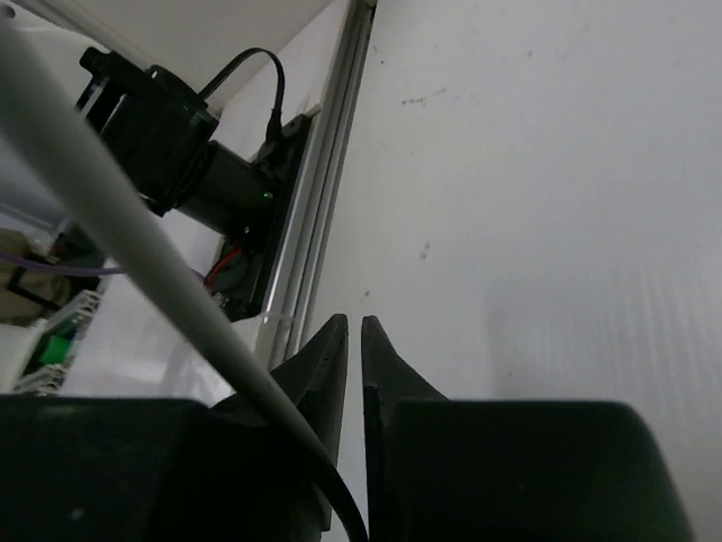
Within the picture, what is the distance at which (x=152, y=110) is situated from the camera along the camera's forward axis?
0.27 metres

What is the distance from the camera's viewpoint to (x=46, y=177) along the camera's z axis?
3.7 centimetres

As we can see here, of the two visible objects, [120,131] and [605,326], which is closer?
[605,326]

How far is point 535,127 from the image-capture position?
0.677ft

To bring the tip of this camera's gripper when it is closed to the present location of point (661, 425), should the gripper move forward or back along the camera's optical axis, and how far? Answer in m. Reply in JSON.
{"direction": "back", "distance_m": 0.028}

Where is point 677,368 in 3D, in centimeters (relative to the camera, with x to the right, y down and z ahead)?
(8.7, 2.9, 12.5)

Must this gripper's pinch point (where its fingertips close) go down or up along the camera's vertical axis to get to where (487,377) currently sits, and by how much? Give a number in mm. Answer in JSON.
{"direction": "down", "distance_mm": 22}

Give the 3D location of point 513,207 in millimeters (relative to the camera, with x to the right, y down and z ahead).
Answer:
(63, -27, 194)

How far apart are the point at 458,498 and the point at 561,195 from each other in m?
0.17

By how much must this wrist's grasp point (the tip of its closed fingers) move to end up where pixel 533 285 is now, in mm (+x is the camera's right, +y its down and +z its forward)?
(68, -12, 21)

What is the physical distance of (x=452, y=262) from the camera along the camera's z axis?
0.20 meters

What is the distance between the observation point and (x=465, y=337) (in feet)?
0.59

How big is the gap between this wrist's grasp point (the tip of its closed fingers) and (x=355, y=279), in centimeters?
10.3

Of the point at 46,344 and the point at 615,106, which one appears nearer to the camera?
the point at 615,106

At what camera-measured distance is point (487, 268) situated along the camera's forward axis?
0.619 ft

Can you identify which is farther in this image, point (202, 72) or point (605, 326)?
point (202, 72)

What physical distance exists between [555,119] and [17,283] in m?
2.21

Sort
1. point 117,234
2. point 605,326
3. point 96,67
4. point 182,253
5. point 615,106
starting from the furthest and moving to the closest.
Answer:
point 182,253
point 96,67
point 615,106
point 605,326
point 117,234

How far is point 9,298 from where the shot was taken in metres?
1.73

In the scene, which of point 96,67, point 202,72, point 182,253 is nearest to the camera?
point 96,67

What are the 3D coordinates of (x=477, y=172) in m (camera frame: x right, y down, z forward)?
(0.053, -0.048, 0.220)

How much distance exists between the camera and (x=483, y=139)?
22.8 cm

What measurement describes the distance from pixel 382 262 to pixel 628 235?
12.2 cm

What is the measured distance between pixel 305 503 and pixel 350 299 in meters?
0.18

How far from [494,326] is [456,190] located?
8.1 centimetres

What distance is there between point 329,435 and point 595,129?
0.16 metres

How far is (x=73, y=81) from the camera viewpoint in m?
0.25
